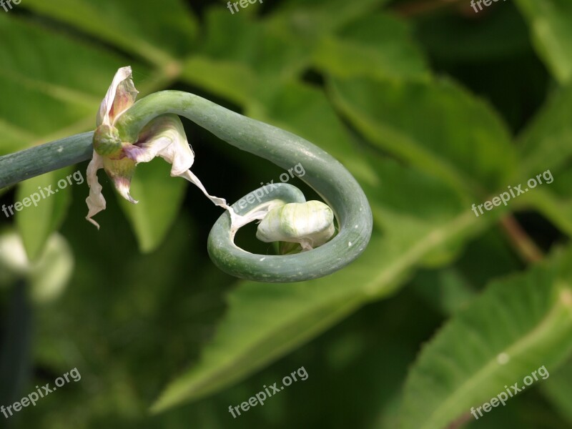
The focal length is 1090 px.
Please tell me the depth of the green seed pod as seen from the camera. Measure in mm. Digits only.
281
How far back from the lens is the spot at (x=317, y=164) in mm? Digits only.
269
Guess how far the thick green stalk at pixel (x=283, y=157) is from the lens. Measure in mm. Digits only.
264
